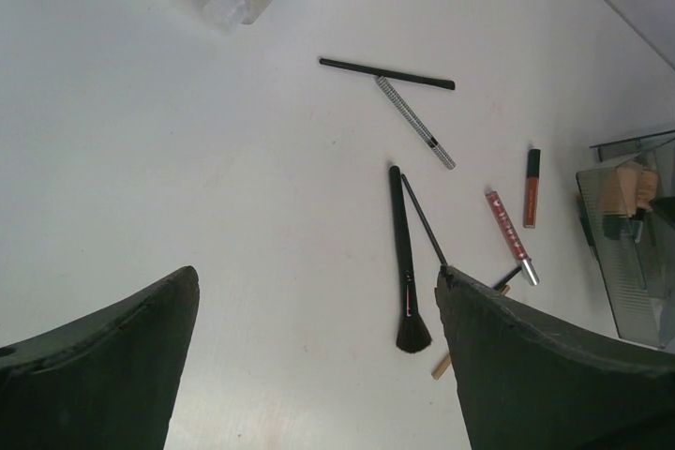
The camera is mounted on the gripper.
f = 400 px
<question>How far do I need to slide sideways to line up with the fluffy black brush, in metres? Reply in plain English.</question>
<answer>The left-right offset of the fluffy black brush with respect to the end effector is 0.097 metres to the right.</answer>
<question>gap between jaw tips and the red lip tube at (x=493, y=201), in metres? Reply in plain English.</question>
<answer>Straight-line range from the fingertips to the red lip tube at (x=493, y=201): 0.393 metres.</answer>
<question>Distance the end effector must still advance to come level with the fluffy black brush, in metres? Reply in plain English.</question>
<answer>The approach depth from the fingertips to the fluffy black brush is about 0.090 metres.</answer>
